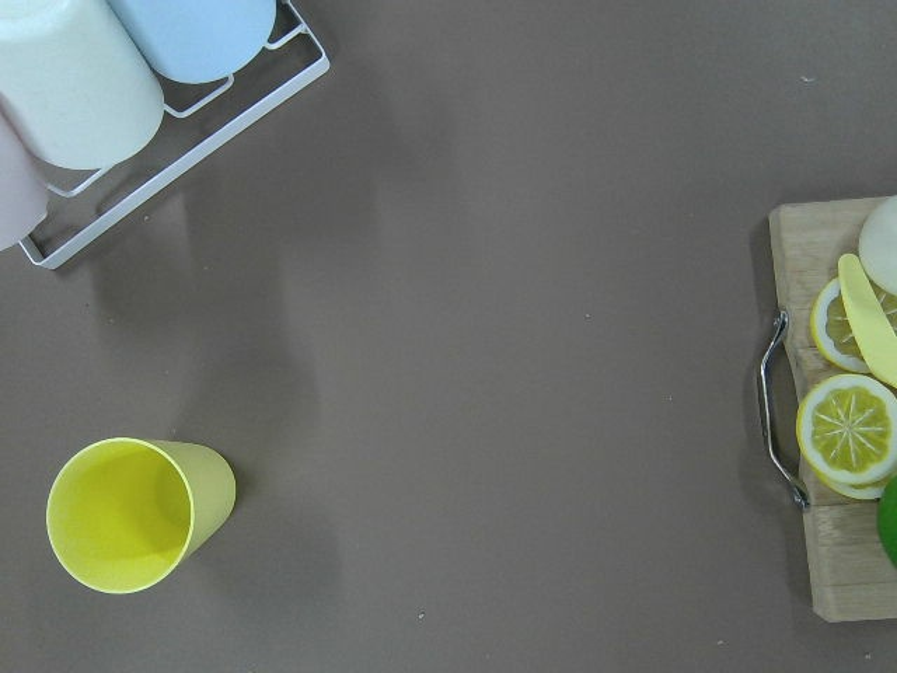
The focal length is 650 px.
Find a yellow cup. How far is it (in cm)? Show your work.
Position in the image: (125, 511)
Opposite edges: (141, 439), (141, 590)
Span in the image = 590 − 439 = 151 px
Physical span ≈ 8.2 cm
Distance = focal length × physical span / span in the image = 650 × 8.2 / 151 = 35.3 cm
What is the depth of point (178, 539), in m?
0.391
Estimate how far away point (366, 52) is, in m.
0.420
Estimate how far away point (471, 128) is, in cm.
41.2
